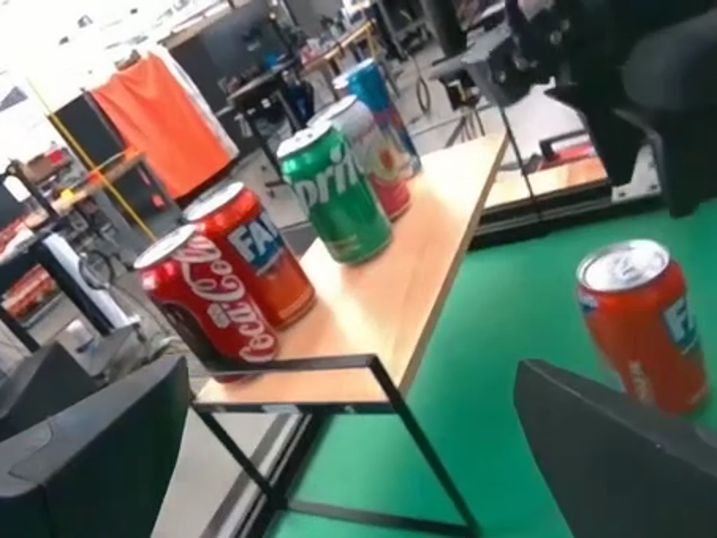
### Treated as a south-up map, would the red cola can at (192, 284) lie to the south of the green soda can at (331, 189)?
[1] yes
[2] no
[2]

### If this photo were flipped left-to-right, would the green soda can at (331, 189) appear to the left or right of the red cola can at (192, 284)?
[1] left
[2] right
[1]

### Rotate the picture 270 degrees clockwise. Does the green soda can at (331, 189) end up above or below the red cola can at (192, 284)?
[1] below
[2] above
[2]

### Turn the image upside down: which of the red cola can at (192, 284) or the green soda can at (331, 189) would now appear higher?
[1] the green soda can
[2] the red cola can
[2]

